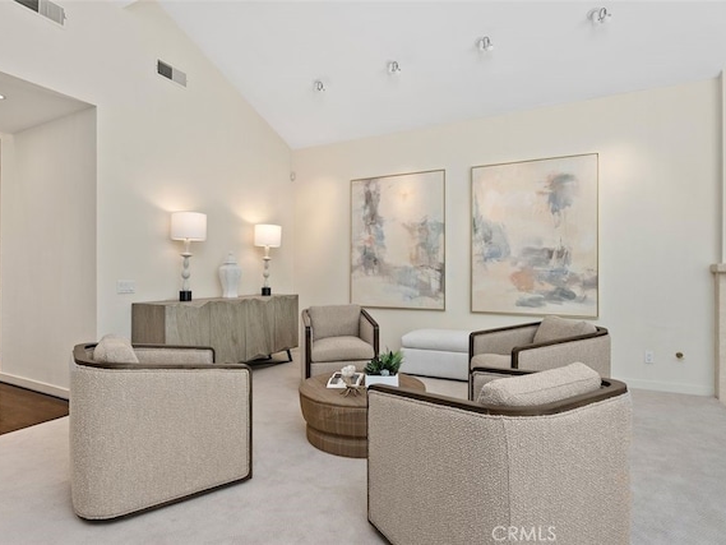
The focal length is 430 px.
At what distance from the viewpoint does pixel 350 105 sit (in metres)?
5.29

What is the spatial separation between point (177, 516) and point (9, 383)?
140 inches

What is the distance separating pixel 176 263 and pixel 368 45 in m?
3.05

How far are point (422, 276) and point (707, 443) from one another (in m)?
3.03

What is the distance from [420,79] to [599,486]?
4.33 metres

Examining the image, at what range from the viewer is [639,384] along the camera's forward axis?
4257 millimetres

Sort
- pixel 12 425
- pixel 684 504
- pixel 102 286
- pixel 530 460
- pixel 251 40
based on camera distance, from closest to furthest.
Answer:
pixel 530 460 < pixel 684 504 < pixel 12 425 < pixel 102 286 < pixel 251 40

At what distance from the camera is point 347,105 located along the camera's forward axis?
5.30 metres

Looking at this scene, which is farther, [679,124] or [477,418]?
[679,124]

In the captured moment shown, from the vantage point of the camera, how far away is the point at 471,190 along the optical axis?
500cm

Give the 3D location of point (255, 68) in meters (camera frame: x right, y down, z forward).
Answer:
(-1.27, -2.41, 4.99)

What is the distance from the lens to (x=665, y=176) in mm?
4165

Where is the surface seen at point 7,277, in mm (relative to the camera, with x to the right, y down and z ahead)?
(-3710, 54, 4321)

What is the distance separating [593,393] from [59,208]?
14.6 feet

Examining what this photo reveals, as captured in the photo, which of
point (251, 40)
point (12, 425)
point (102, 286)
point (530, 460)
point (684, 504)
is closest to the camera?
point (530, 460)

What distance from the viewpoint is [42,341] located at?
3982mm

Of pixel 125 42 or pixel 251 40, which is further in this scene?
pixel 251 40

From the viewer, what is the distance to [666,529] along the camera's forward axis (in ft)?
6.31

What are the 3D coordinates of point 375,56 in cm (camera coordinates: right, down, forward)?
(13, -231, 458)

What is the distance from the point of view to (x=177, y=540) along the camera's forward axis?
177 centimetres

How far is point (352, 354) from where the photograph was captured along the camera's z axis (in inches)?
156

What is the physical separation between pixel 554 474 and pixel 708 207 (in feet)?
12.9

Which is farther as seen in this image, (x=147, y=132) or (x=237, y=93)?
(x=237, y=93)
